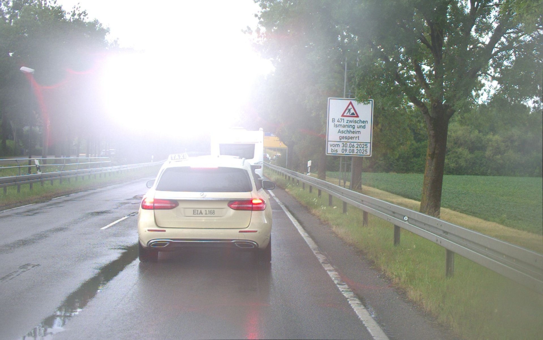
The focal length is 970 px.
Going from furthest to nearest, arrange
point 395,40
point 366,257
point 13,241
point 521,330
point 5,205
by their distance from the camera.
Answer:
point 5,205 → point 395,40 → point 13,241 → point 366,257 → point 521,330

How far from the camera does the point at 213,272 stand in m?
12.5

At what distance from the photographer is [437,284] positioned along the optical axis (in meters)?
10.7

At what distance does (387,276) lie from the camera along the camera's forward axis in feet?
39.8

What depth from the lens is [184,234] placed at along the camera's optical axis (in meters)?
12.4

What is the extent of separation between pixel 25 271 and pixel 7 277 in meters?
0.60

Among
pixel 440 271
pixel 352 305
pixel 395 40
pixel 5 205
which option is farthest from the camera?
pixel 5 205

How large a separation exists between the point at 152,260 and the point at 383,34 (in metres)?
13.4

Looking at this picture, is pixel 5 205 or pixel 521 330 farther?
pixel 5 205

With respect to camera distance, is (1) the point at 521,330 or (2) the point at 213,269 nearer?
(1) the point at 521,330

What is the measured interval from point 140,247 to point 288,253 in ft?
11.1

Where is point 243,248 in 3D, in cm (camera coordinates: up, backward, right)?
(-103, -1240, -33)

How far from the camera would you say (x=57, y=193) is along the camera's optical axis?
33874mm

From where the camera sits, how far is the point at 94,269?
12.9 m

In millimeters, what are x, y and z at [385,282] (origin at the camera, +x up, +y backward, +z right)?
(-1382, -11605, 1393)

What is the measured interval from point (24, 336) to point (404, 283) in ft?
15.3

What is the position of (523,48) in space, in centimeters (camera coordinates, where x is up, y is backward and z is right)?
(296, -2459, 645)

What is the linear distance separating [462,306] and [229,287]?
12.4 ft

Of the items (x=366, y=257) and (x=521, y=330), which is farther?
(x=366, y=257)

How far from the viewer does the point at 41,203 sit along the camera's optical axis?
28.8 meters

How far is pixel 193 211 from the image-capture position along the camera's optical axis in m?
12.5

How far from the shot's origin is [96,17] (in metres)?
76.6

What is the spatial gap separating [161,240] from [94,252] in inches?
114
